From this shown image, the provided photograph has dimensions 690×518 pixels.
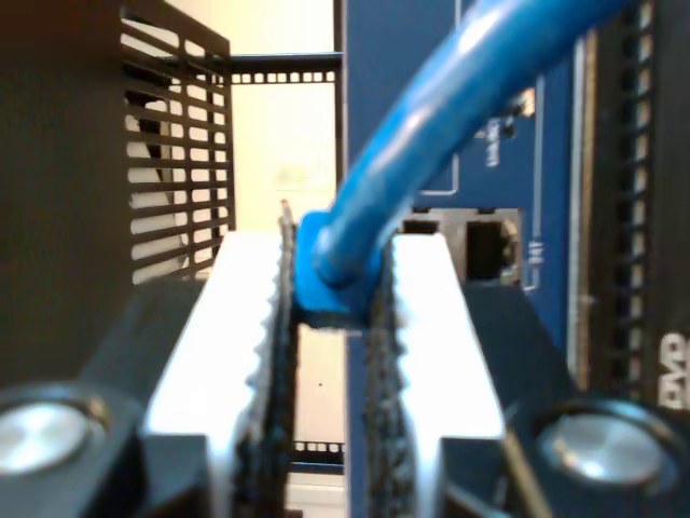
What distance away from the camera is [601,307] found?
0.121m

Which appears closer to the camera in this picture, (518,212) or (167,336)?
(167,336)

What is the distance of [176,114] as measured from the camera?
17.59 inches

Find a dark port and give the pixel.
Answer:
(491, 246)

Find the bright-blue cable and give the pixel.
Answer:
(431, 141)

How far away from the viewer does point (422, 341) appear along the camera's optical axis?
8.0 cm

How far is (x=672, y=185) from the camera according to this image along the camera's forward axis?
0.117 meters

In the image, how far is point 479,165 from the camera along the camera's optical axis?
0.132 meters

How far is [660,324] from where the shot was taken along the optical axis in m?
0.119

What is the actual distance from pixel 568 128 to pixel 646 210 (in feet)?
0.074

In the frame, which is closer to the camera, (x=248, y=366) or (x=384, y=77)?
(x=248, y=366)

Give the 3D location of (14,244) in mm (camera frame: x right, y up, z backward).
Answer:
(-145, 5, -283)

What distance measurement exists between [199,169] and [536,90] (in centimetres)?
40.0

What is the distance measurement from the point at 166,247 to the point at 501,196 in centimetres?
34.3

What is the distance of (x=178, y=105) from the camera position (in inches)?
17.80

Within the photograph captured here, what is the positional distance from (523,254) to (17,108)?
23.9cm

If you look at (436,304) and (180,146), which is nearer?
(436,304)

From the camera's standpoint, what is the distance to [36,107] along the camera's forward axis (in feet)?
0.963

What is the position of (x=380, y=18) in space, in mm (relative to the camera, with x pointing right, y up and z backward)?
(5, 47, -131)
